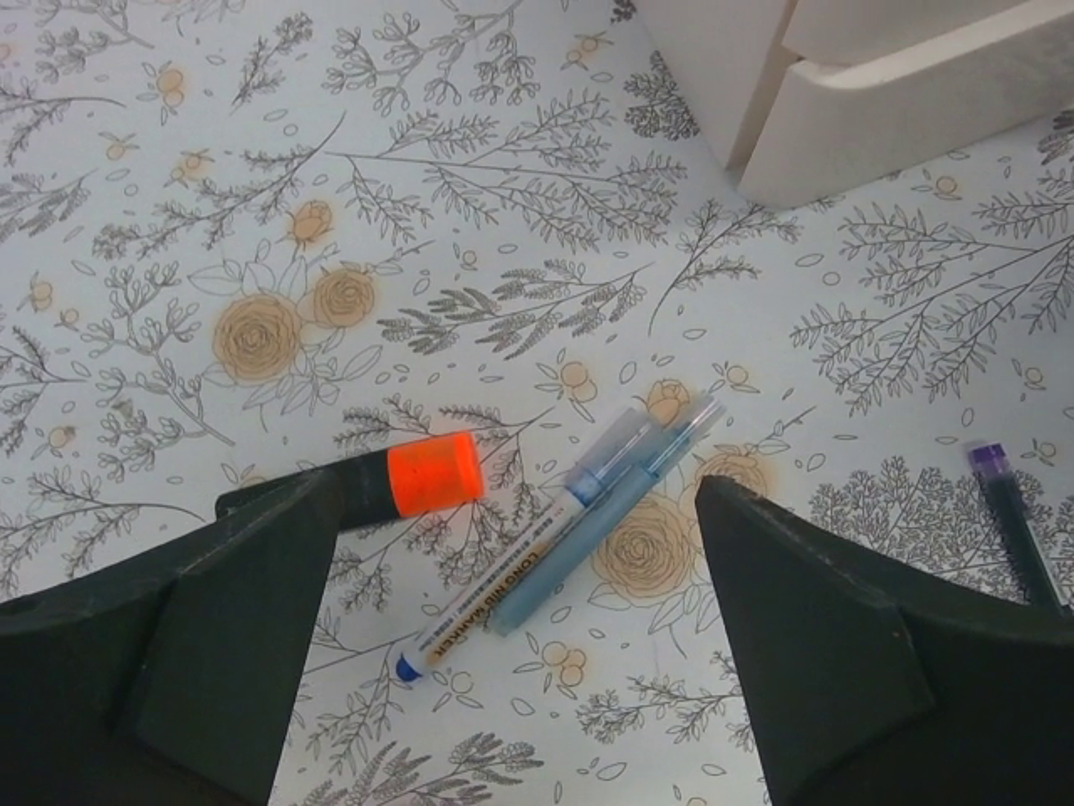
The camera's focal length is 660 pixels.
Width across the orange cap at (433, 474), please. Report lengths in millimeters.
34 mm

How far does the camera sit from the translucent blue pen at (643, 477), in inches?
9.6 in

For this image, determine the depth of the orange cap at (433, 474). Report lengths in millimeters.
246 mm

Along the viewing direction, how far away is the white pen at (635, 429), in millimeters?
250 mm

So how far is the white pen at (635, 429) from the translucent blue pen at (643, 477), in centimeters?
1.9 cm

